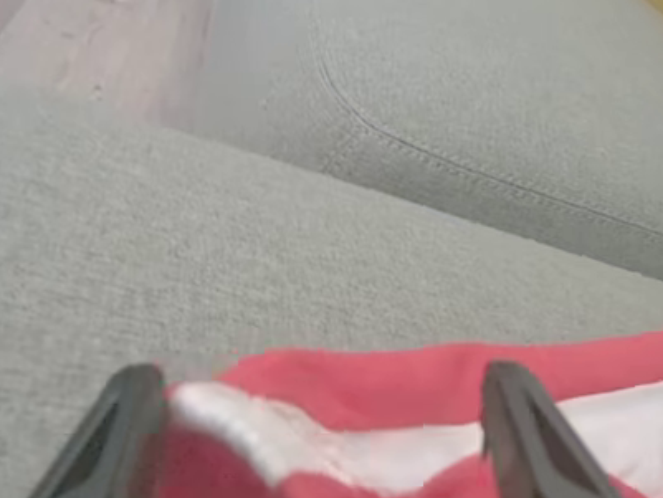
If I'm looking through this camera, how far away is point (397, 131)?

Around 48 cm.

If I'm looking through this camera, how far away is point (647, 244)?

Around 52 cm.

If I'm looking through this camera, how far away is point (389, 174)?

Around 48 cm.

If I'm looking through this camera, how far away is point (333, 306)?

Around 23 cm.

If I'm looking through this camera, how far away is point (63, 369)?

Around 17 cm.

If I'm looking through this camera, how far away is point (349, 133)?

Around 49 cm.

